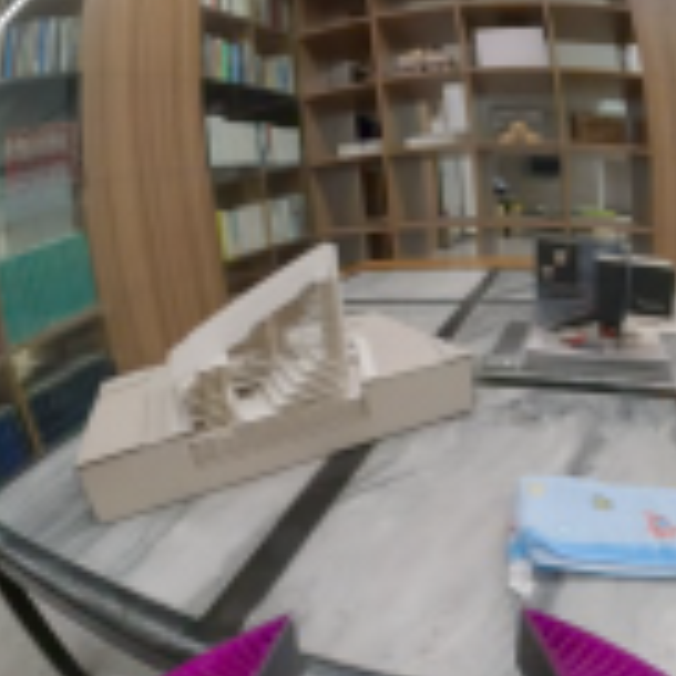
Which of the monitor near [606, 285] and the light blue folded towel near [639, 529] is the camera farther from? The monitor.
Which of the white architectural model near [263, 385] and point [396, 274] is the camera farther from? Point [396, 274].
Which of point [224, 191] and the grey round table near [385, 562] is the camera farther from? Point [224, 191].
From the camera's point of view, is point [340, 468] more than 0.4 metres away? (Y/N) Y.
